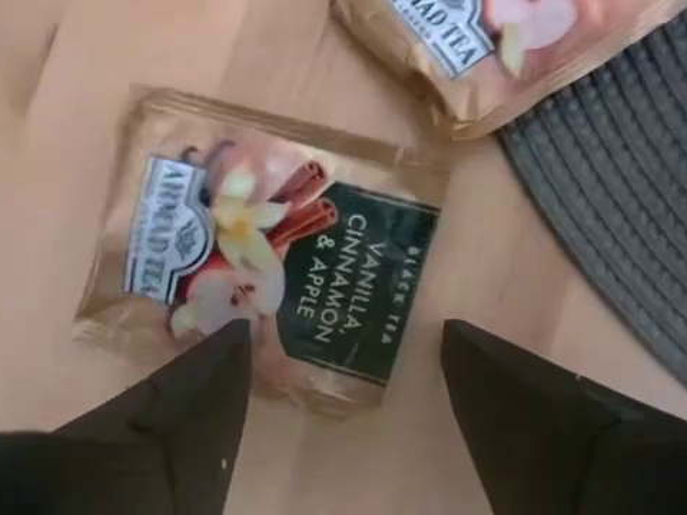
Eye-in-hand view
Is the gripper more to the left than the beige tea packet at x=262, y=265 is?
no
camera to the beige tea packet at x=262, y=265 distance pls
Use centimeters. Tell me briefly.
The depth of the beige tea packet at x=262, y=265 is 10.7 cm.
